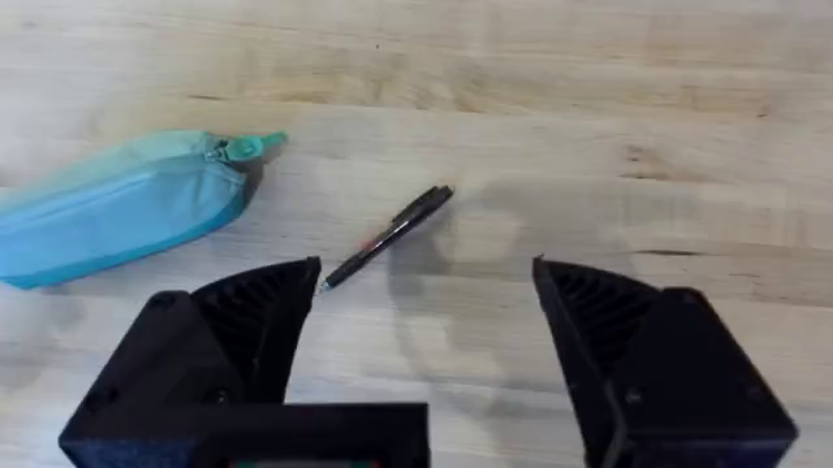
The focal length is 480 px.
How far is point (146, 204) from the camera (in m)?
0.339
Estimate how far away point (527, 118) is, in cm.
38.9
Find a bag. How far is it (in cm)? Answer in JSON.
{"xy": [146, 196], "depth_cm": 33.2}
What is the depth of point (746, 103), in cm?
37.6
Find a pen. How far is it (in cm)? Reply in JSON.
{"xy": [421, 208], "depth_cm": 38.7}
